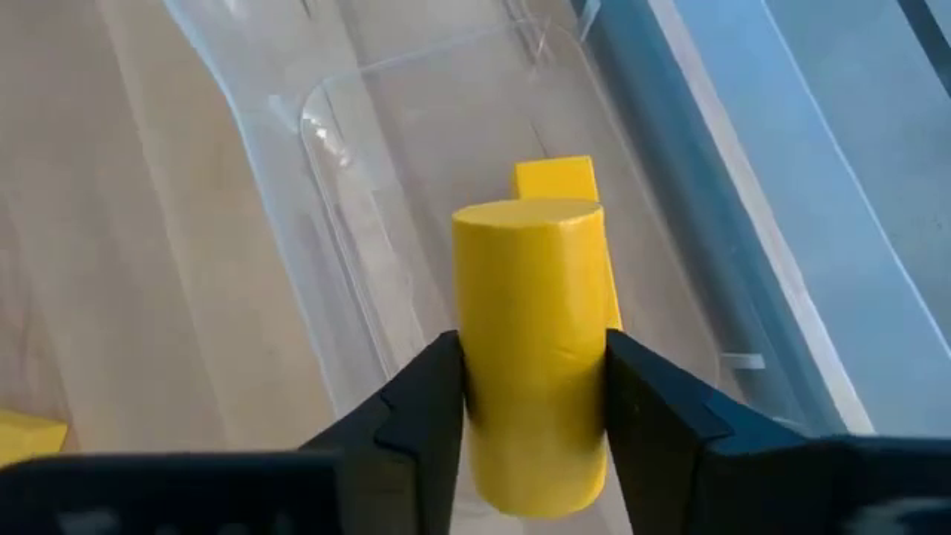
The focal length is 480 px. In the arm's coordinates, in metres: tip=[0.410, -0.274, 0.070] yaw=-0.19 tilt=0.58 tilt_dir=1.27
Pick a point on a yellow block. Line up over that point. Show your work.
Yellow block: pixel (529, 254)
Where the gripper would land: (530, 351)
Error right in the image ≈ -0.005 m
Error up in the image ≈ 0.015 m
Image right, in the arm's axes = (cos(yaw), sin(yaw)) = (cos(-0.19), sin(-0.19)) = (0.982, -0.189)
Image up, in the arm's axes = (-sin(yaw), cos(yaw)) = (0.189, 0.982)
Move = error right * image right + error up * image up = -0.005 * (0.982, -0.189) + 0.015 * (0.189, 0.982) = (-0.002, 0.016) m
Target = tip + move = (0.410, -0.274) + (-0.002, 0.016) = (0.408, -0.258) m
Length of the move = sqrt((-0.002)^2 + 0.016^2) = 0.016 m
Lined up to begin with (within 0.02 m)? 0.016 < 0.02, so yes
